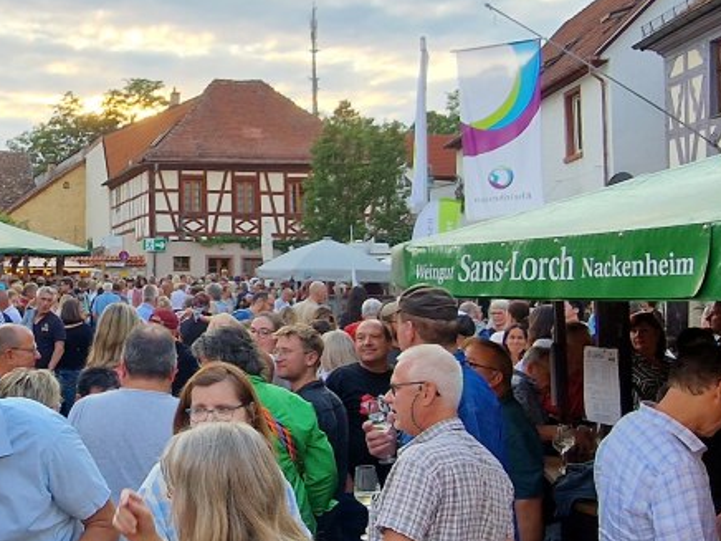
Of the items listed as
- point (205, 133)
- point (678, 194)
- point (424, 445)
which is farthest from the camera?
point (205, 133)

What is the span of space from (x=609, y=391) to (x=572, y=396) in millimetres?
2273

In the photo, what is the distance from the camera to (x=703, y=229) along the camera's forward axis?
145 inches

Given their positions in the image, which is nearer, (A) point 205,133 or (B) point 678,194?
(B) point 678,194

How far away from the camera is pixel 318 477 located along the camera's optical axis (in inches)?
185

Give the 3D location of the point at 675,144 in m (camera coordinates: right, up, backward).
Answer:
(5.78, 2.48, -23.80)

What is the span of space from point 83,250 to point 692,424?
54.3 feet

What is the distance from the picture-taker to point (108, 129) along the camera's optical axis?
7042 centimetres

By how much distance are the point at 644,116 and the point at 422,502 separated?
78.4 ft

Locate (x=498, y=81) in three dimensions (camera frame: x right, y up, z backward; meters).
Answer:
(1.62, 2.41, -15.08)

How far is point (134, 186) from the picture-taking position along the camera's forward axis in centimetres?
5047

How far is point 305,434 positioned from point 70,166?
5978 centimetres

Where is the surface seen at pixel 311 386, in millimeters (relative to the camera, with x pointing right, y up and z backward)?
(-281, -573, -5792)

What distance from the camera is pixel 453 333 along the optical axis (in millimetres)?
5250

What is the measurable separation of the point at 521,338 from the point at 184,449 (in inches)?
335

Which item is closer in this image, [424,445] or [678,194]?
[424,445]

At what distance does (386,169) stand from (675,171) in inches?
1393

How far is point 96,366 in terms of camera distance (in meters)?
5.99

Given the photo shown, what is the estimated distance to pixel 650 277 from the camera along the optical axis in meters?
3.95

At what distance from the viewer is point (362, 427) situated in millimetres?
5760

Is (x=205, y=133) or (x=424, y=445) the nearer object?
(x=424, y=445)

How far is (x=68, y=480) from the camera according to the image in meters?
3.42

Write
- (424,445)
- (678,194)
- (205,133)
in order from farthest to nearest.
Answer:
(205,133) > (678,194) > (424,445)
